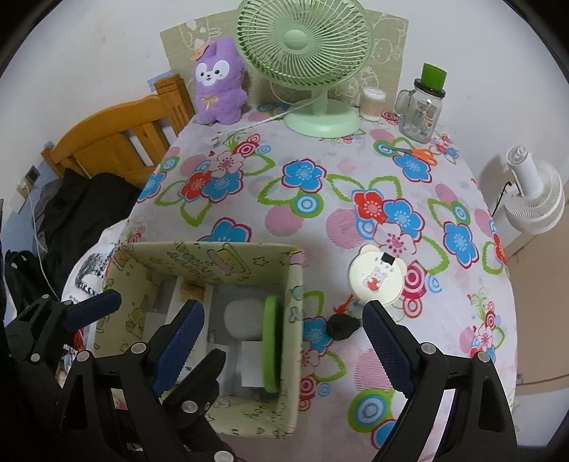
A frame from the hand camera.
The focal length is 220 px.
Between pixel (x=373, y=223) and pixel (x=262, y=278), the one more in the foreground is pixel (x=262, y=278).
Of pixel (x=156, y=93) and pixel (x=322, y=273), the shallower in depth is pixel (x=322, y=273).
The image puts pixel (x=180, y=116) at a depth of 49.0 centimetres.
